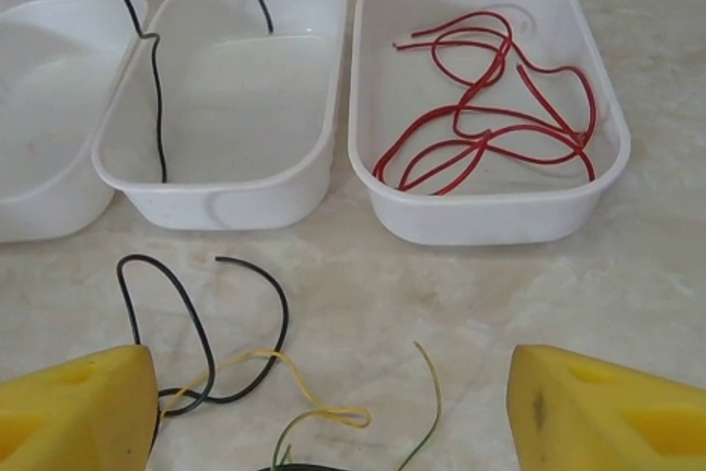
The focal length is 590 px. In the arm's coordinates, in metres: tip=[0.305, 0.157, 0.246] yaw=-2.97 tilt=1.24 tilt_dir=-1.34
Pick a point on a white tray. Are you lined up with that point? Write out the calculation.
White tray: pixel (249, 94)
Where the gripper would land, going straight down: below the picture
Gap right in the picture ~ -0.105 m
Gap up in the picture ~ 0.351 m
Picture right, in the arm's axes = (cos(yaw), sin(yaw)) = (cos(-2.97), sin(-2.97)) = (-0.985, -0.171)
Picture up, in the arm's axes = (-sin(yaw), cos(yaw)) = (0.171, -0.985)
Move = gap right * picture right + gap up * picture up = -0.105 * (-0.985, -0.171) + 0.351 * (0.171, -0.985) = (0.163, -0.328) m
Goal = tip + move = (0.305, 0.157) + (0.163, -0.328) = (0.468, -0.171) m
Distance to move = sqrt(0.163**2 + (-0.328)**2) = 0.366 m
Lined up (within 0.02 m)? 0.366 >= 0.02, so no
